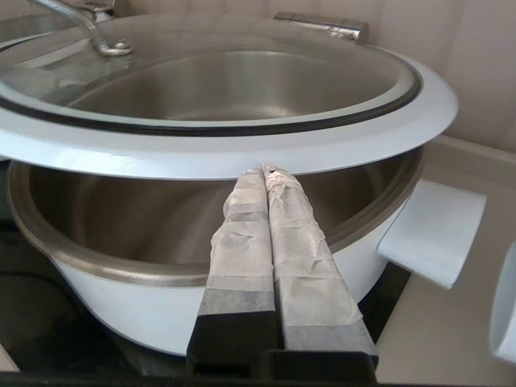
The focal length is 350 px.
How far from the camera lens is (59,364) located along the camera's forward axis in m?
0.254

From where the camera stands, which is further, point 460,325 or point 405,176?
point 460,325

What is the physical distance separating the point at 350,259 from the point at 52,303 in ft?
0.851

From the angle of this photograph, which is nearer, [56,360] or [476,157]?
[56,360]

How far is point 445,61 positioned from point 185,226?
1.049 feet

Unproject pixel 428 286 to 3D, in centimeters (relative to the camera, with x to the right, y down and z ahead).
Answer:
(13.8, 7.6, 28.7)

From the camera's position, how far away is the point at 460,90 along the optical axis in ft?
1.240

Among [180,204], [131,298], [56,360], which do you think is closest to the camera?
[131,298]

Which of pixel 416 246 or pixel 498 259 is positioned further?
pixel 498 259

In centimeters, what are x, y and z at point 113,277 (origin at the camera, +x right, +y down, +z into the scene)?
(-7.8, 4.5, 18.0)

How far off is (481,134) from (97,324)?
1.398ft

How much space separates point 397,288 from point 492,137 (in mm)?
215

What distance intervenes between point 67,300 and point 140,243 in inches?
3.16

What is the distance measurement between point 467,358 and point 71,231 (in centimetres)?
31.5

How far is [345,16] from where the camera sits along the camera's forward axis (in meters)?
0.410

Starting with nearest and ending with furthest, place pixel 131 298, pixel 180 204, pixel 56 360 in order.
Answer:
pixel 131 298 → pixel 56 360 → pixel 180 204

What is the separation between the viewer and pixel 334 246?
0.610ft

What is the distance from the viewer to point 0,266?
32.5 centimetres

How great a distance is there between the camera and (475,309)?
0.270m

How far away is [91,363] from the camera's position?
0.834ft

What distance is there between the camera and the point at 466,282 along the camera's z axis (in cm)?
28.8

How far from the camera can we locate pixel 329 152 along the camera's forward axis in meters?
0.145

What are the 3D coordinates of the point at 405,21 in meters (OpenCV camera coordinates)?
(0.156, -0.184, 0.376)
